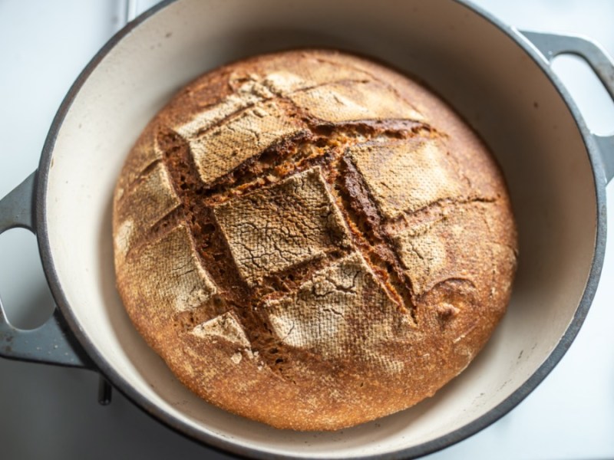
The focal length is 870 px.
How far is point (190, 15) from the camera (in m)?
0.492
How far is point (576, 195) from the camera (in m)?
0.480
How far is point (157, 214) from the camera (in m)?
0.451
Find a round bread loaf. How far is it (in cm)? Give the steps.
Pixel: (312, 240)
Edge pixels: (116, 194), (509, 286)
Apparent size = sqrt((509 - 116)^2 + (286 - 194)^2) = 404 px
True size: about 20.5 cm
Depth = focal length * true size / apparent size = 870 * 20.5 / 404 = 44.1 cm
